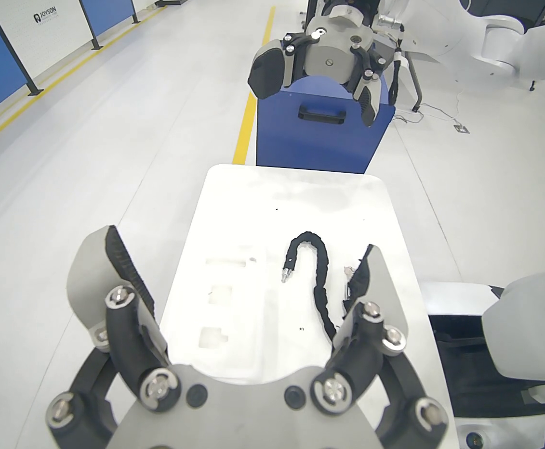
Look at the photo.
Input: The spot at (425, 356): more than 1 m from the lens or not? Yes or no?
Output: no
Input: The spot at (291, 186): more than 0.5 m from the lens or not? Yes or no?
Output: yes
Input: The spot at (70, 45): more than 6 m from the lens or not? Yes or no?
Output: no
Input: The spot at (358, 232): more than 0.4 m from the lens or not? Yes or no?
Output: yes
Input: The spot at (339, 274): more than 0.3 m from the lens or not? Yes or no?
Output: yes
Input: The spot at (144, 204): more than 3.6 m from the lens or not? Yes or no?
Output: no
